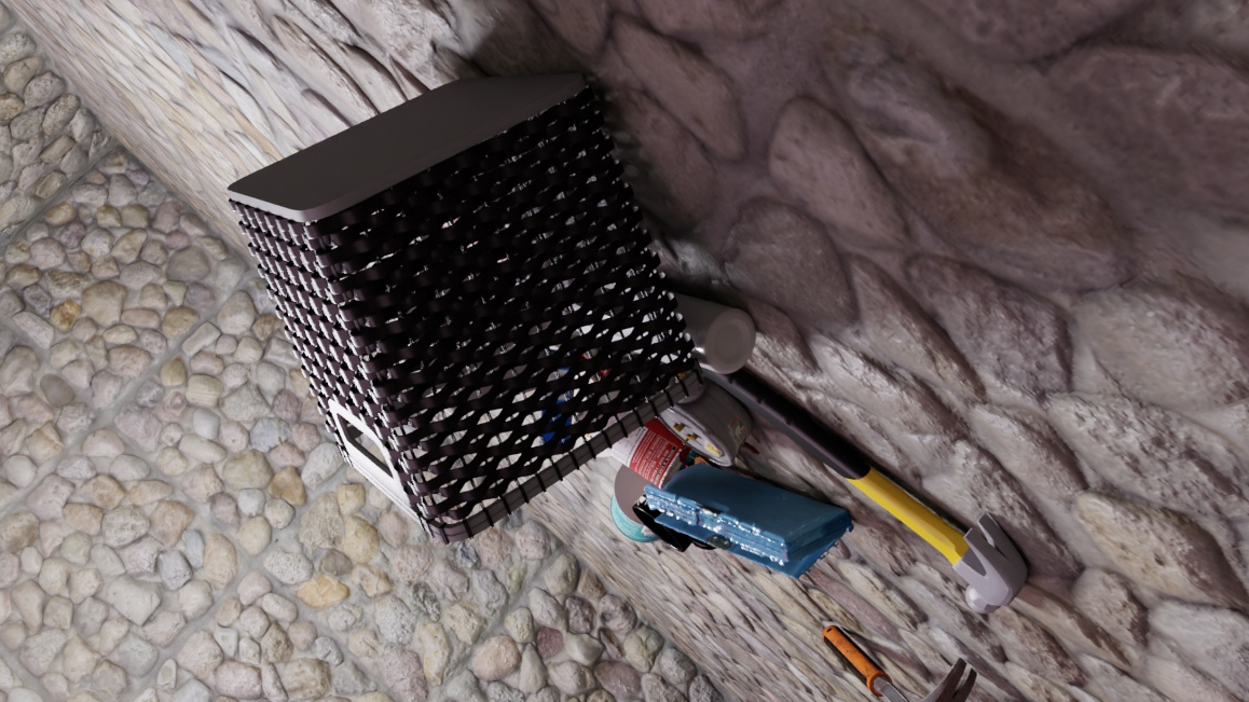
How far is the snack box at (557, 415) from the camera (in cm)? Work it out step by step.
Edge pixels: (557, 345), (555, 443)
Actual size ~ 10.5 cm
Apparent size = sqrt((557 - 555)**2 + (443 - 345)**2) = 98 px
Focal length ~ 990 px
Distance = focal length * actual size / apparent size = 990 * 10.5 / 98 = 106.1 cm
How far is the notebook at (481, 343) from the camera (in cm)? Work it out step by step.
Edge pixels: (382, 339), (564, 340)
Actual size ~ 21.4 cm
Apparent size = sqrt((564 - 382)**2 + (340 - 339)**2) = 182 px
Distance = focal length * actual size / apparent size = 990 * 21.4 / 182 = 116.4 cm
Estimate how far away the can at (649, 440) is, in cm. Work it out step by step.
Edge pixels: (611, 456), (692, 377)
Actual size ~ 12.4 cm
Apparent size = sqrt((692 - 611)**2 + (456 - 377)**2) = 113 px
Distance = focal length * actual size / apparent size = 990 * 12.4 / 113 = 108.6 cm
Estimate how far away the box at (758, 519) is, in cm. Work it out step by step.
Edge pixels: (643, 490), (835, 544)
Actual size ~ 21.0 cm
Apparent size = sqrt((835 - 643)**2 + (544 - 490)**2) = 199 px
Distance = focal length * actual size / apparent size = 990 * 21.0 / 199 = 104.5 cm
